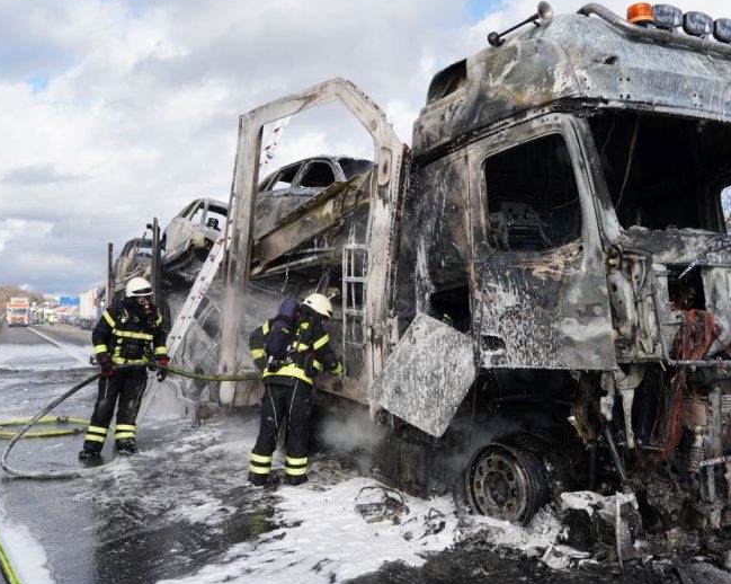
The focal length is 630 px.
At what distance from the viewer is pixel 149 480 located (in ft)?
17.8

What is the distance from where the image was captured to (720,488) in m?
3.31

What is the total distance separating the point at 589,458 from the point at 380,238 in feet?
6.50

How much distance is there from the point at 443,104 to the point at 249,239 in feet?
7.77

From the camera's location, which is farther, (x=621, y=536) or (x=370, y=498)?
(x=370, y=498)

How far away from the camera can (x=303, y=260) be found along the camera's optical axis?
560 centimetres

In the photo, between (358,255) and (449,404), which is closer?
(449,404)

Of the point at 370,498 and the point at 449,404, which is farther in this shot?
the point at 370,498

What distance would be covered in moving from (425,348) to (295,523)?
1.47m

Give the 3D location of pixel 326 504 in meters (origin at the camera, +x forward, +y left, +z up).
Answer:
(4.59, 0.29, -1.54)

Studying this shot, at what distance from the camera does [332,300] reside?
5.59 meters

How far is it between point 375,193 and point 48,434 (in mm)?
5322

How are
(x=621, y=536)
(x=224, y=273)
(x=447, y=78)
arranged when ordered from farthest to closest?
(x=224, y=273), (x=447, y=78), (x=621, y=536)

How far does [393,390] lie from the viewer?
4175mm

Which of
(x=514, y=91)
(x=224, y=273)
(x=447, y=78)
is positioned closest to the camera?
(x=514, y=91)

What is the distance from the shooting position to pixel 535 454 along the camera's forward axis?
12.6 feet

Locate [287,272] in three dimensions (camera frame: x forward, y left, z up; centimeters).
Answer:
(585, 72, 18)

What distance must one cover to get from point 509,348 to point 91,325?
2256 inches

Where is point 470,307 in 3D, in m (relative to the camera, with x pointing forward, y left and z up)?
(3.94, -0.65, -0.09)

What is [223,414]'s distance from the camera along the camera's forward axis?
25.2 ft

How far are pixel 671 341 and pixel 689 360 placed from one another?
0.12 meters

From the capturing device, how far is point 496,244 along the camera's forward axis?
399cm

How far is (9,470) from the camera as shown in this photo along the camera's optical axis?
18.1ft
